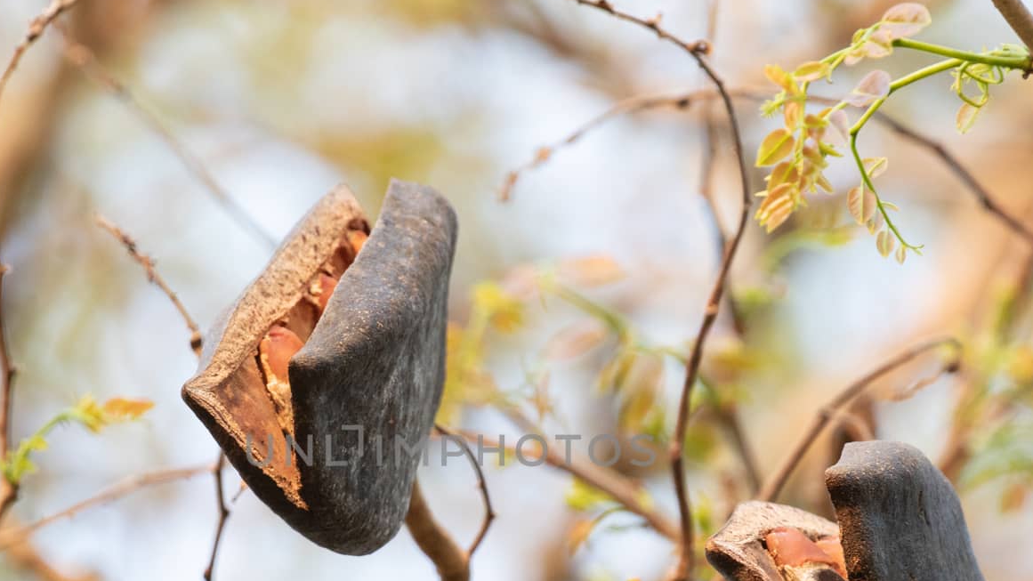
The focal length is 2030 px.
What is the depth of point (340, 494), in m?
0.640
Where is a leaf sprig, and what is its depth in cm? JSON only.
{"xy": [869, 94], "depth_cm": 64.4}
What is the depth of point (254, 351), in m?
0.658
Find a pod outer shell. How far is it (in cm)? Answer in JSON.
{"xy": [354, 376], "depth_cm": 62.7}
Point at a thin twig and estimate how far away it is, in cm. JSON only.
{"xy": [718, 285], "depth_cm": 80.4}
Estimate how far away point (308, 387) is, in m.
0.612
